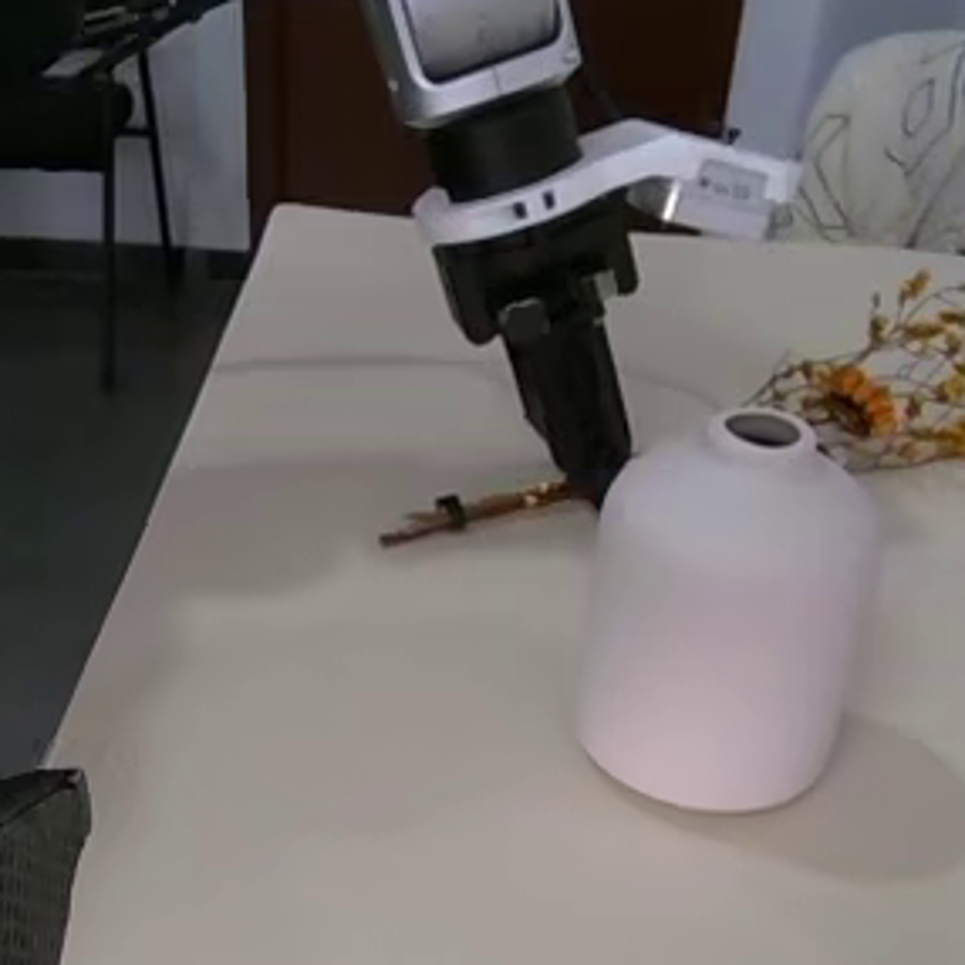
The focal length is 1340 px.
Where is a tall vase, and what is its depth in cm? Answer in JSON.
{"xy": [737, 541], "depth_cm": 31.0}
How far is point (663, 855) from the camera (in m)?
0.35
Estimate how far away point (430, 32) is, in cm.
35.7
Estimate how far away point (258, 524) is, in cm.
46.9
